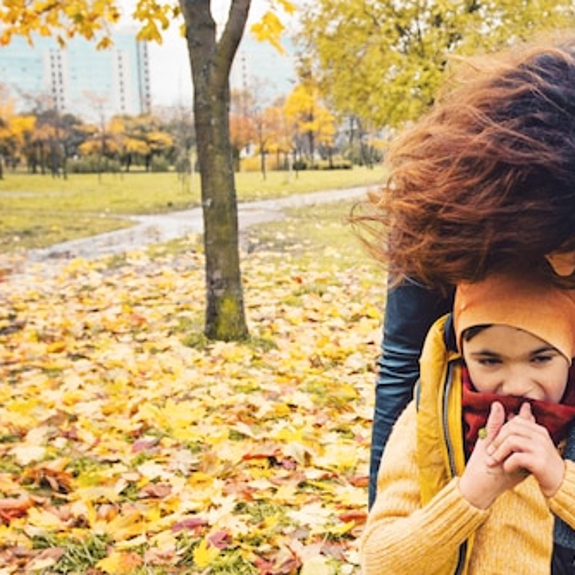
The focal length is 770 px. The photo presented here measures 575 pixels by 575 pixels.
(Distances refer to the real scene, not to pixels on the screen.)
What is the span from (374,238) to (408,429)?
36cm

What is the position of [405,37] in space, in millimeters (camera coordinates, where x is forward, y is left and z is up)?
(17653, -2641, 5539)

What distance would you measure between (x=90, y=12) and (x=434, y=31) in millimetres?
11123

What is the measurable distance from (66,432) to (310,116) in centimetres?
5105

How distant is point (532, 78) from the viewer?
43.8 inches

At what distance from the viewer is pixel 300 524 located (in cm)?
333

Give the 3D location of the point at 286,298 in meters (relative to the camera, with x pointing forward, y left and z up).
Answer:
(7.99, 0.01, -0.12)

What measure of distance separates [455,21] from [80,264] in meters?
10.5

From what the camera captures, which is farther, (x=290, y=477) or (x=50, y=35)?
(x=50, y=35)

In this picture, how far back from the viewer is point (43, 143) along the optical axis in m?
61.2

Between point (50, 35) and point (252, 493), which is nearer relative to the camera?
point (252, 493)

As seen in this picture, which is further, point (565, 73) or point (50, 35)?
point (50, 35)

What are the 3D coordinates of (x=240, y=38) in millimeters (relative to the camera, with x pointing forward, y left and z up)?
(6347, 371, 1963)

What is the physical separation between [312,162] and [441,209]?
221 feet

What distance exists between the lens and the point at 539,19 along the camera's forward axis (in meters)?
16.8

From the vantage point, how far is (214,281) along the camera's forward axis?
249 inches

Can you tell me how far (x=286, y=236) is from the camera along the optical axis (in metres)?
14.0

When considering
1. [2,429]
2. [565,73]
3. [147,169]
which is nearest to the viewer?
[565,73]

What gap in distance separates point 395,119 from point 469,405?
17.1 m

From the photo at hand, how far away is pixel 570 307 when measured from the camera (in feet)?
3.97

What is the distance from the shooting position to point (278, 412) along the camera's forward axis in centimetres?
465

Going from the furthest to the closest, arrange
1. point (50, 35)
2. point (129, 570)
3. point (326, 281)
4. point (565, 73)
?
point (326, 281) > point (50, 35) > point (129, 570) > point (565, 73)

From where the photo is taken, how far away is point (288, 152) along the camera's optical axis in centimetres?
6067
